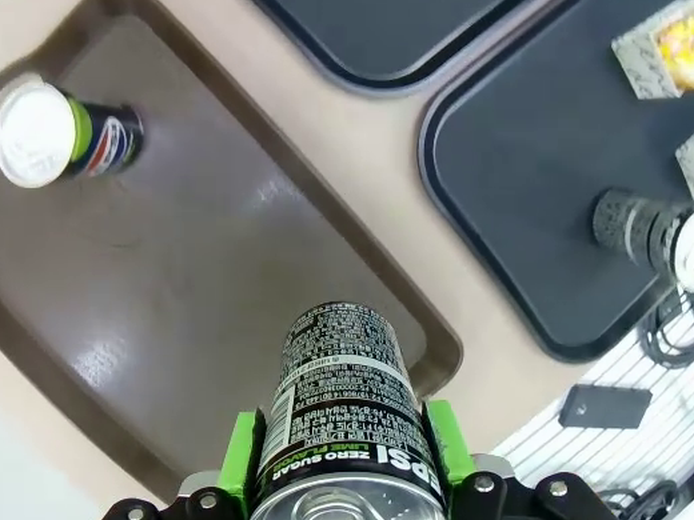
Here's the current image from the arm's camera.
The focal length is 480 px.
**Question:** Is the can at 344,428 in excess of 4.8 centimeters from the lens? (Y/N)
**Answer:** Y

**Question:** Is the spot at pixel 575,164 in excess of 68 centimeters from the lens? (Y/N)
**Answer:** N

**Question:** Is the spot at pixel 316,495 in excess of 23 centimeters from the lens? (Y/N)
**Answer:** N

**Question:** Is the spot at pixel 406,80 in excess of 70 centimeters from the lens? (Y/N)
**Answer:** N

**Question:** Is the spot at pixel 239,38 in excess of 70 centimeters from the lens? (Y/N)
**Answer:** N

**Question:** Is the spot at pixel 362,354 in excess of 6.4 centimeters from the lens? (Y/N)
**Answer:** Y

